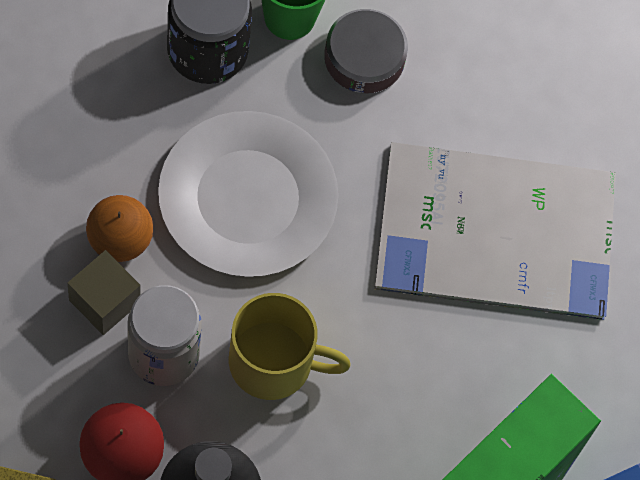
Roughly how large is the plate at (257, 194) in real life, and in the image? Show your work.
Physical span: about 18.0 cm
Endpoints: (159, 194), (337, 194)
Apparent span = 337 - 159 = 178 px
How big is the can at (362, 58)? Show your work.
Physical span: about 8.8 cm
Endpoints: (355, 91), (375, 10)
Apparent span = sqrt((375 - 355)^2 + (91 - 10)^2) = 83 px
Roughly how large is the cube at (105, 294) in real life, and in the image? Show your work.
Physical span: about 6.2 cm
Endpoints: (83, 270), (125, 314)
Apparent span = sqrt((125 - 83)^2 + (314 - 270)^2) = 61 px
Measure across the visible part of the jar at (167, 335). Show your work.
Physical span: about 6.8 cm
Endpoints: (128, 335), (200, 335)
Apparent span = 200 - 128 = 72 px
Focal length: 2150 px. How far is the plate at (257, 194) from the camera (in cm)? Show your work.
Depth = focal length * physical span / apparent span = 2150 * 18.0 / 178 = 217.4 cm
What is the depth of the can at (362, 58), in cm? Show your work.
Depth = focal length * physical span / apparent span = 2150 * 8.8 / 83 = 228.0 cm
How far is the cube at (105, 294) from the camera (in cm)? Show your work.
Depth = focal length * physical span / apparent span = 2150 * 6.2 / 61 = 218.5 cm
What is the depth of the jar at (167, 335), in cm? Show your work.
Depth = focal length * physical span / apparent span = 2150 * 6.8 / 72 = 203.1 cm
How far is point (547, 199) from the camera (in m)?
2.201
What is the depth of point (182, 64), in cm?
220.5
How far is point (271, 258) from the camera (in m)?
2.153
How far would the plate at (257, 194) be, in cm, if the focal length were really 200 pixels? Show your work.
Depth = focal length * physical span / apparent span = 200 * 18.0 / 178 = 20.2 cm
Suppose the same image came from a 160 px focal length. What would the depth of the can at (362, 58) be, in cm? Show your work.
Depth = focal length * physical span / apparent span = 160 * 8.8 / 83 = 17.0 cm
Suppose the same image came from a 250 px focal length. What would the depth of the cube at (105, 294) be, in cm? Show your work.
Depth = focal length * physical span / apparent span = 250 * 6.2 / 61 = 25.4 cm
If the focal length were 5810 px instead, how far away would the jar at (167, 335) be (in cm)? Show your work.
Depth = focal length * physical span / apparent span = 5810 * 6.8 / 72 = 548.7 cm
